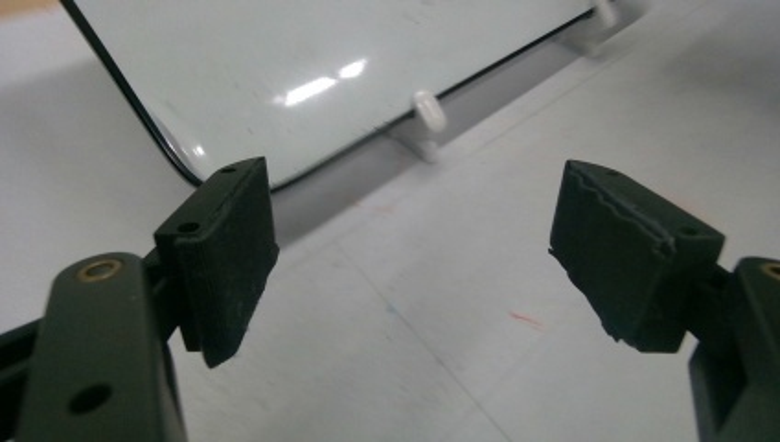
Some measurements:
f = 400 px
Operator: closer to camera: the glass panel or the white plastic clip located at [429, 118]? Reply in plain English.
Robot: The glass panel sits closer.
